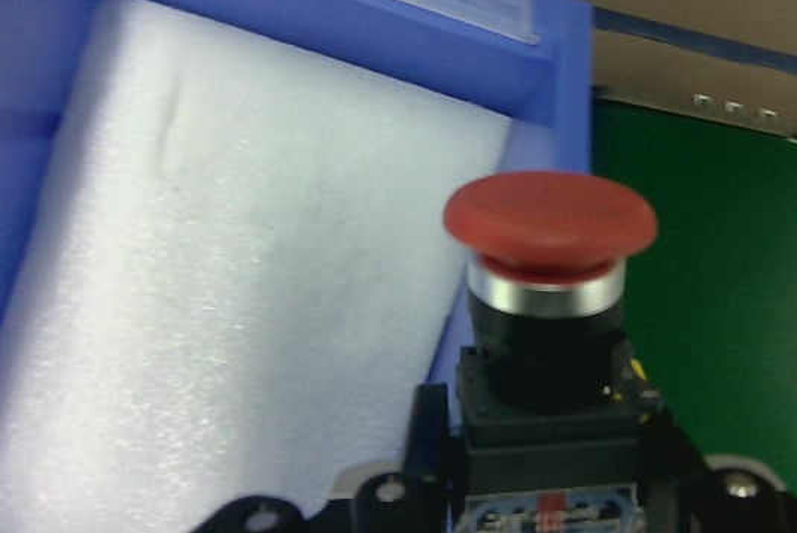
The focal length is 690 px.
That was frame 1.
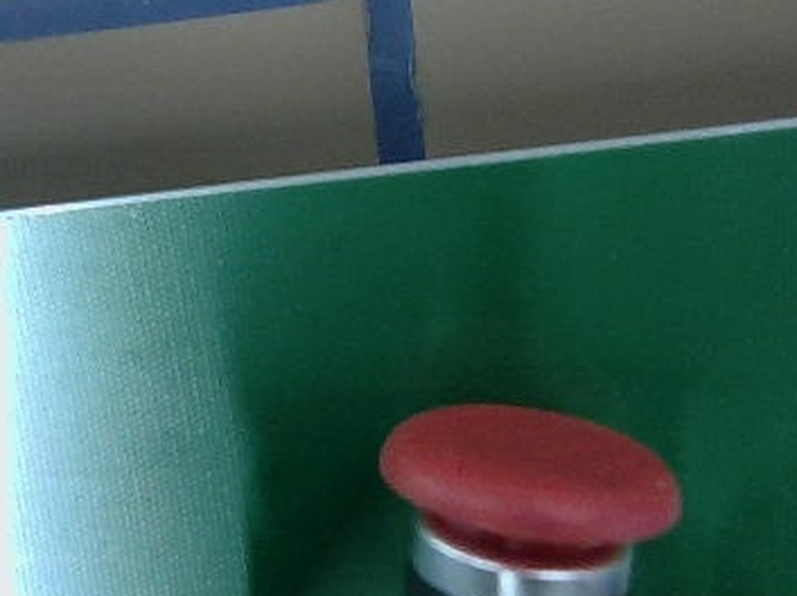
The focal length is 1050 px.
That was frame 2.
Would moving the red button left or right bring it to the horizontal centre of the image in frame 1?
Left

